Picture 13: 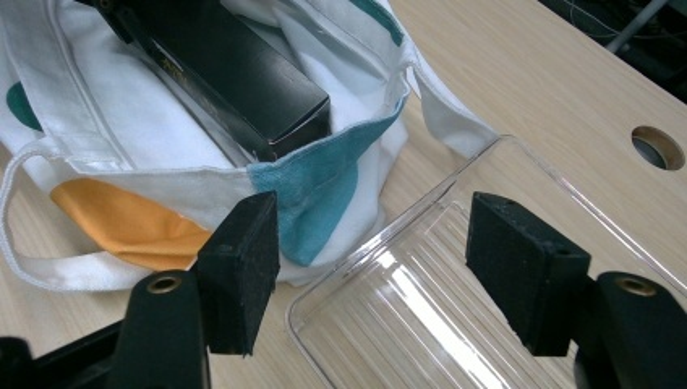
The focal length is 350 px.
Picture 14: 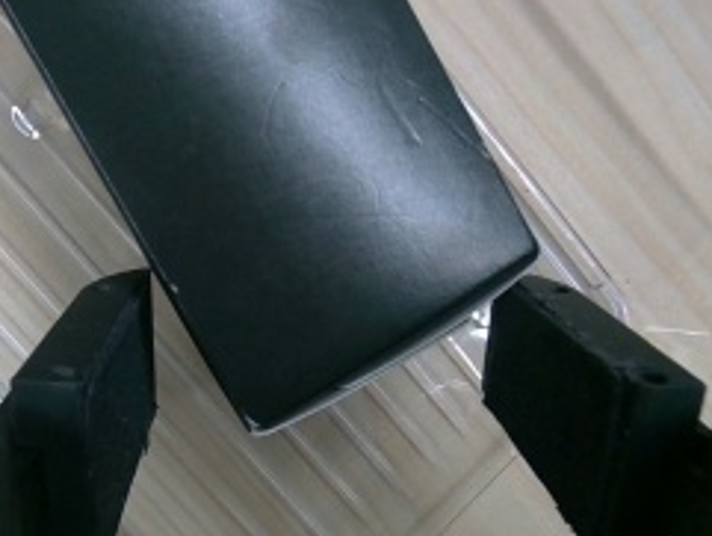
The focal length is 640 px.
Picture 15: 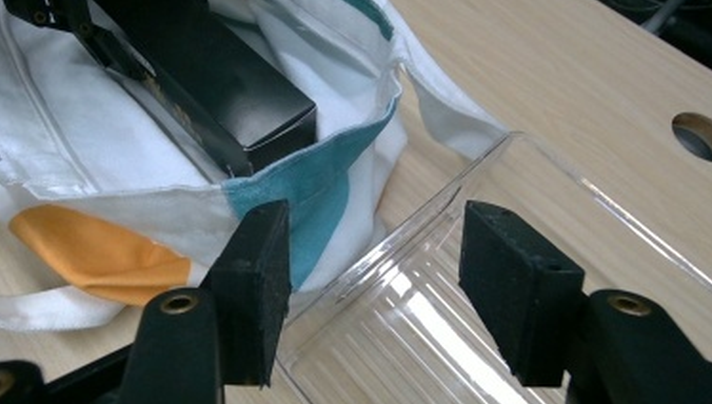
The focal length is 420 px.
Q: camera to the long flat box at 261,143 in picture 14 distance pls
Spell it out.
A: ten centimetres
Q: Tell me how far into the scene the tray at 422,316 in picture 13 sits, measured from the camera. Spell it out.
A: twenty-two centimetres
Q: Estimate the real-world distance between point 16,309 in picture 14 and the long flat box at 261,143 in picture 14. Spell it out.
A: seven centimetres
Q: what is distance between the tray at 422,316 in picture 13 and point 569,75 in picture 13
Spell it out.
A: thirty centimetres
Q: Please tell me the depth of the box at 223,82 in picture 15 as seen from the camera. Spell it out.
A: twenty-two centimetres
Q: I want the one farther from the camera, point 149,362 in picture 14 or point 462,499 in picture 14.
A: point 462,499 in picture 14
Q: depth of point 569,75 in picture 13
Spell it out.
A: thirty-five centimetres
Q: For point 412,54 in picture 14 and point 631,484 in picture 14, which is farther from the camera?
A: point 412,54 in picture 14
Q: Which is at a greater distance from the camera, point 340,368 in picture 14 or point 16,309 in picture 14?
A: point 16,309 in picture 14
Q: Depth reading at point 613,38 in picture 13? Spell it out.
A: one hundred fifty centimetres
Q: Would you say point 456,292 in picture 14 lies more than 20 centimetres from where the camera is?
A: nope
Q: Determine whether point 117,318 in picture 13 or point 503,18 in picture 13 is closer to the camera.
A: point 117,318 in picture 13
